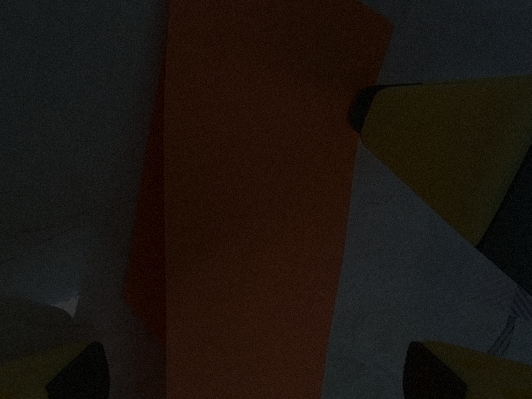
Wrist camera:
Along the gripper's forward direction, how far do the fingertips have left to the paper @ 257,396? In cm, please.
3.7
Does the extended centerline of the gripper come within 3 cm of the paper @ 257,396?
nope
